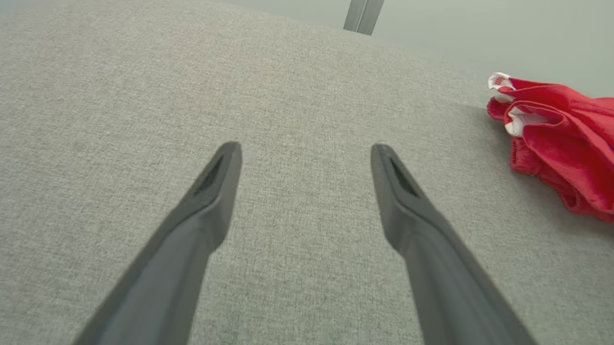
Relative to the camera, pixel 499,207 sits at a depth of 24.2 cm.
Pixel 411,89 and pixel 286,165 differ in depth, and the closer of them is pixel 286,165.
The Euclidean distance from pixel 272,94 to pixel 499,207 measures 19.6 cm.
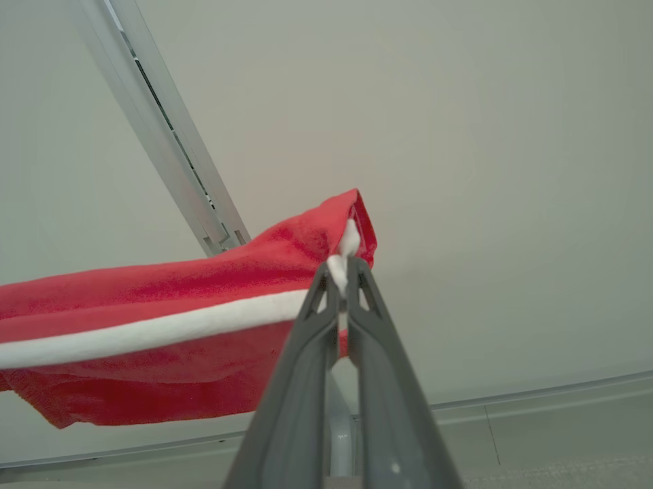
Relative to the camera, pixel 20,441 sits at a depth of 79.4 cm.
Pixel 392,282 and pixel 392,26 differ in depth, and the closer of them is pixel 392,26.
The Euclidean distance from pixel 634,133 to pixel 427,377 measures 43.9 cm.
